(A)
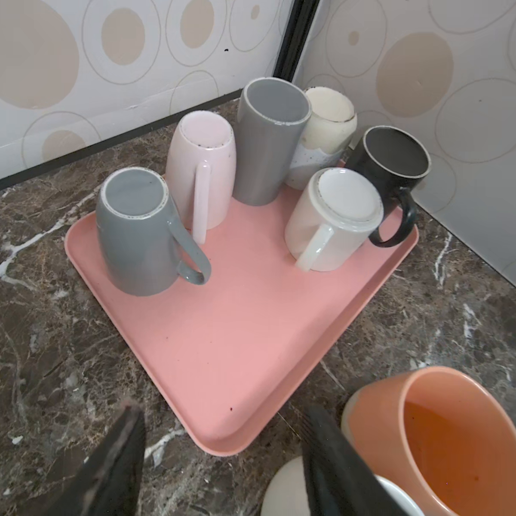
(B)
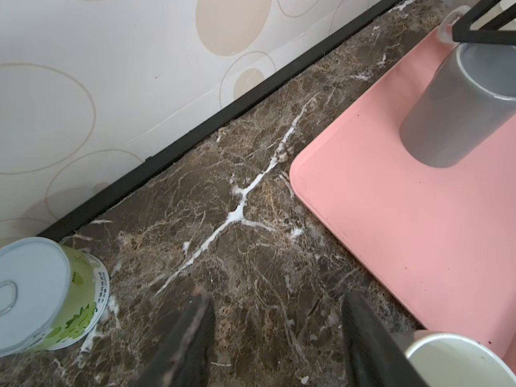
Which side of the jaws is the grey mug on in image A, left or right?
left
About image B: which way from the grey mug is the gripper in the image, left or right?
left
